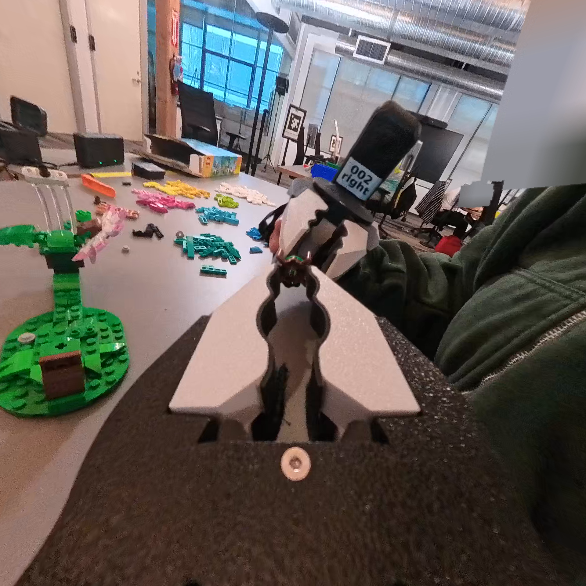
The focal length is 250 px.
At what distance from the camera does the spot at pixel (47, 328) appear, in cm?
17.0
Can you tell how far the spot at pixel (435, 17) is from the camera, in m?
3.474
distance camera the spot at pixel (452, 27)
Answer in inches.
143.8
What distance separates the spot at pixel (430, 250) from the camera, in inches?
155.4
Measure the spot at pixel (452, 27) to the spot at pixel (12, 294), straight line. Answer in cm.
584.6
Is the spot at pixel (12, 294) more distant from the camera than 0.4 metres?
No.
